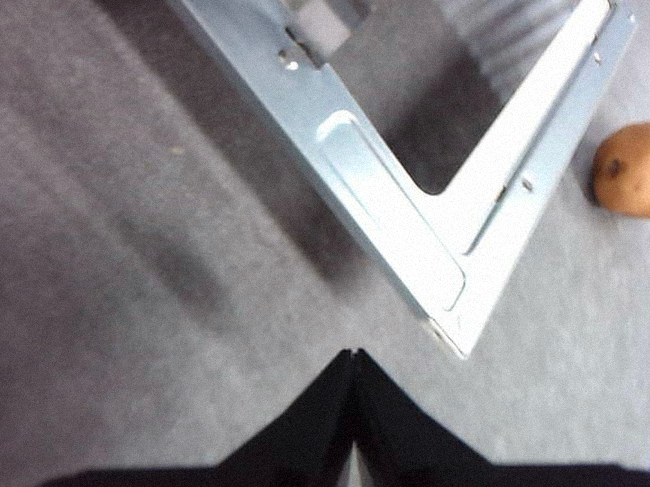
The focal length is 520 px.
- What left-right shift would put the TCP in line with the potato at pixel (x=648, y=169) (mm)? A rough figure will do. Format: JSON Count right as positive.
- {"right_mm": 182}
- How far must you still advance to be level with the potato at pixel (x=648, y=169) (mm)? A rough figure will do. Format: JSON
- {"value_mm": 217}
